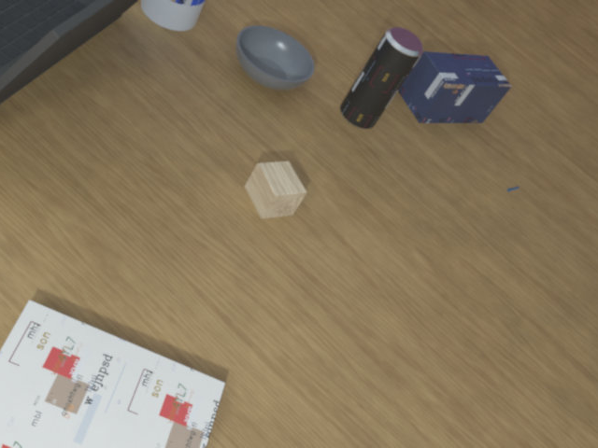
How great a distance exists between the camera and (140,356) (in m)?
0.654

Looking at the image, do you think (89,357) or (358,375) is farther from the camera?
(358,375)

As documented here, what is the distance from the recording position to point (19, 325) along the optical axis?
2.049 ft

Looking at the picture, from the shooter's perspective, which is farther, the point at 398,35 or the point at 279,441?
the point at 398,35

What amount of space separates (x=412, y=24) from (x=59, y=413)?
92.3 cm

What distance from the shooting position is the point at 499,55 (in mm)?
1356

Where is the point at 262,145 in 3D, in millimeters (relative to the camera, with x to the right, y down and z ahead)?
(-44, -94, 937)

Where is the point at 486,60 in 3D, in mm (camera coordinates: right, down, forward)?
(272, -239, 1154)

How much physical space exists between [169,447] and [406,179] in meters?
0.522

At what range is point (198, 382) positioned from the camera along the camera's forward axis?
0.662 metres

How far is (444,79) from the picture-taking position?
1.067 meters

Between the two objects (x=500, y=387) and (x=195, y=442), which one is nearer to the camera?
(x=195, y=442)

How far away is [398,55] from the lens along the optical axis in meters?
0.955

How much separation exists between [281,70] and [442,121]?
25.1 cm

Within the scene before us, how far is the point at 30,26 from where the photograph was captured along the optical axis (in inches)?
34.61

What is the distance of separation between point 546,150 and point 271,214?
550 mm

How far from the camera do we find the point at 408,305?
86.7cm
